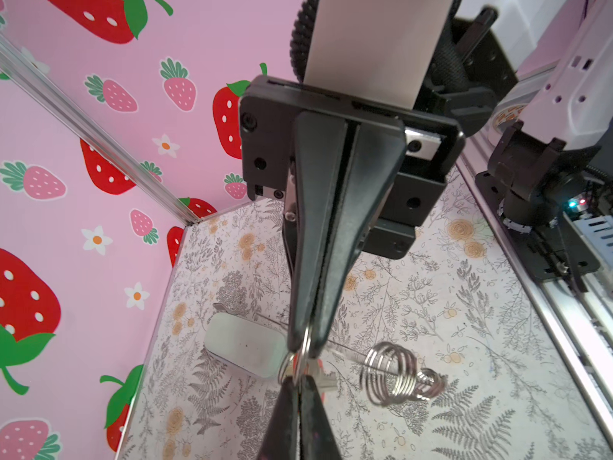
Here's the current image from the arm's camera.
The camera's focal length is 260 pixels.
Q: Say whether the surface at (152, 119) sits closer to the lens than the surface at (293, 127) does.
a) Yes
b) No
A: b
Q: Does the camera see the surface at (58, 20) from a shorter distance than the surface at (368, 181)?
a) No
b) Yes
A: a
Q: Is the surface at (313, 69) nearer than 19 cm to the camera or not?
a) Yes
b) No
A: a
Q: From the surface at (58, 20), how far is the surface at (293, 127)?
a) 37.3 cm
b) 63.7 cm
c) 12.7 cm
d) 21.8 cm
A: b
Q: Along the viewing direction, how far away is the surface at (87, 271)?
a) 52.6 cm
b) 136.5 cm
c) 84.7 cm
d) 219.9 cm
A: a
